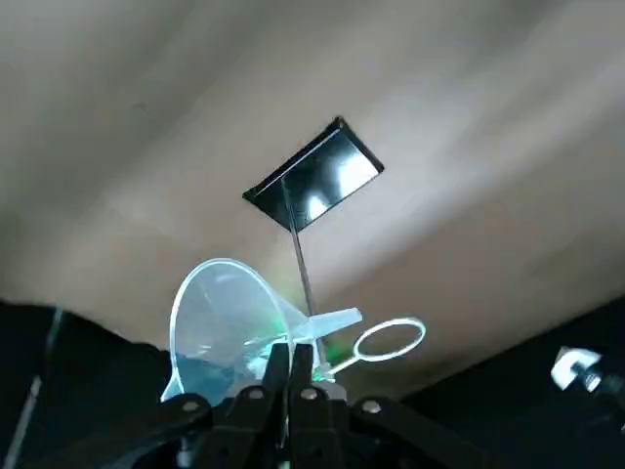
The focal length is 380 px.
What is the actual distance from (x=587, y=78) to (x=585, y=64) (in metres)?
0.03

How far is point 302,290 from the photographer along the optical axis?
2.831 feet

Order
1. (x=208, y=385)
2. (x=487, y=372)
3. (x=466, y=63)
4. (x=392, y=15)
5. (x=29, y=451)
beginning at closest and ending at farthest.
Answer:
(x=208, y=385) → (x=392, y=15) → (x=466, y=63) → (x=29, y=451) → (x=487, y=372)

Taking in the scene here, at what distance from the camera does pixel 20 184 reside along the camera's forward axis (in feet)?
1.82

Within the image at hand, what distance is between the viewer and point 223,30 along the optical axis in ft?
1.52

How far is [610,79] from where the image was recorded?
0.62m

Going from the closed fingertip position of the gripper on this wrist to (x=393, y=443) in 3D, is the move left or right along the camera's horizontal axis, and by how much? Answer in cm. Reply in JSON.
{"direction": "right", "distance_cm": 2.7}

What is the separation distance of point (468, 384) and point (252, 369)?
4.375ft

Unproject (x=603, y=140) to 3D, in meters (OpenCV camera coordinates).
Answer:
(0.542, -0.187, 0.705)

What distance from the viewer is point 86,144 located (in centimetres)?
53.0

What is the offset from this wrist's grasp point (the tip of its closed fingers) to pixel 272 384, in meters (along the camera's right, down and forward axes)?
(-0.005, -0.006, -0.038)

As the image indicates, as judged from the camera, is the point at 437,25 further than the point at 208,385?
Yes

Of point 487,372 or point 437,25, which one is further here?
point 487,372

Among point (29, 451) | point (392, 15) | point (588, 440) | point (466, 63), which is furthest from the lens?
point (588, 440)

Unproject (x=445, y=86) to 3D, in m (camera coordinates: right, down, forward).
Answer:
(0.199, -0.232, 0.570)

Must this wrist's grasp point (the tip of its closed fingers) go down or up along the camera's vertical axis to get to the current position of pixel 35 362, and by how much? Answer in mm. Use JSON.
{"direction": "down", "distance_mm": 178}

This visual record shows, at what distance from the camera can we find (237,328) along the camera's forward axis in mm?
225

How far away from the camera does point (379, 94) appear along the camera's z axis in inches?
22.00

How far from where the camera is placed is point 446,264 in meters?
0.89

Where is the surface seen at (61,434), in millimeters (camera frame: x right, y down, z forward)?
(-457, 351, 678)

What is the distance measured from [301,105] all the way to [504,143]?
1.232 ft

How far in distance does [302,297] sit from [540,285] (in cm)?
67.6

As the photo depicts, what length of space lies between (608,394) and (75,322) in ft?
3.23

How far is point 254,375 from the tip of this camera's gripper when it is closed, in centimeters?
7.2

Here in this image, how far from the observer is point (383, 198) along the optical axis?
70.8cm

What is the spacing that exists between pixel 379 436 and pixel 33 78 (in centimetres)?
57.0

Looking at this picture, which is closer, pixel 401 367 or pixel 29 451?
pixel 29 451
